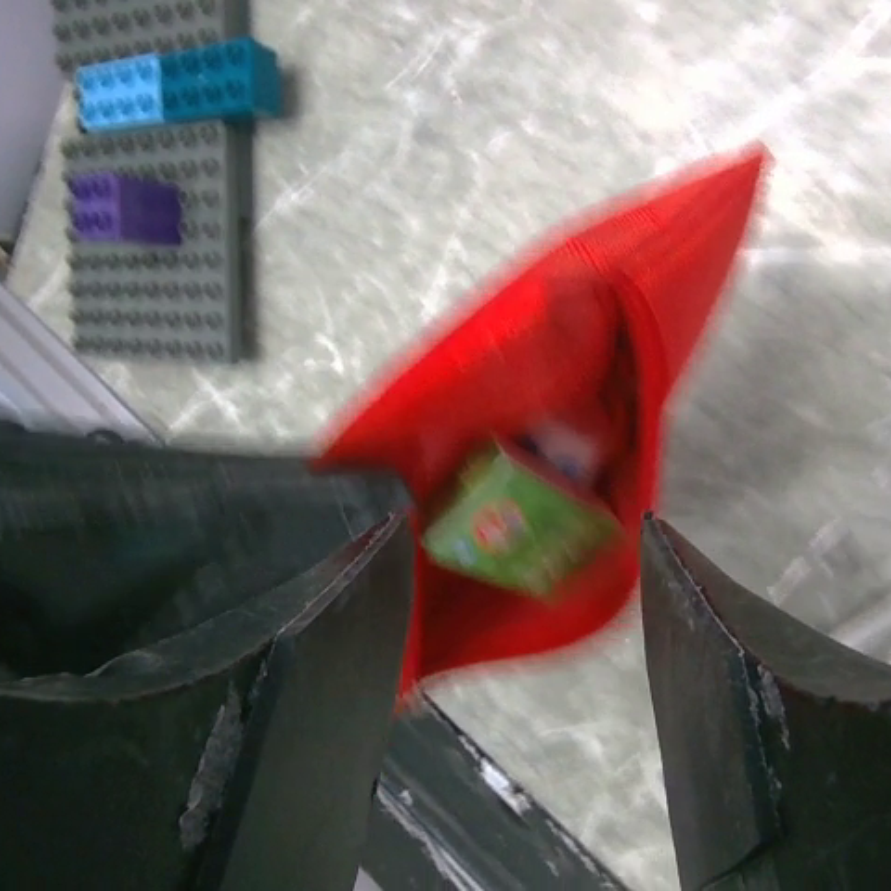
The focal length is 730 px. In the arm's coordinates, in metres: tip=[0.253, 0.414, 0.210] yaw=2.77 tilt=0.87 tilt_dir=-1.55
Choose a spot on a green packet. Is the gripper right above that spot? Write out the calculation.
Green packet: at (513, 529)
Where the gripper would land: (604, 496)
Offset right in the picture ≈ -0.020 m
Offset up in the picture ≈ -0.008 m
Picture right, in the arm's axes = (cos(yaw), sin(yaw)) = (cos(2.77), sin(2.77)) = (-0.932, 0.363)
Picture up, in the arm's axes = (-sin(yaw), cos(yaw)) = (-0.363, -0.932)
Move = offset right · picture right + offset up · picture up = -0.020 · (-0.932, 0.363) + (-0.008) · (-0.363, -0.932) = (0.022, 0.000) m
New position = tip + move = (0.253, 0.414) + (0.022, 0.000) = (0.275, 0.414) m
Length of the move = √(0.022² + 0.000²) = 0.022 m
Lined up (within 0.02 m)? 0.022 ≥ 0.02, so no
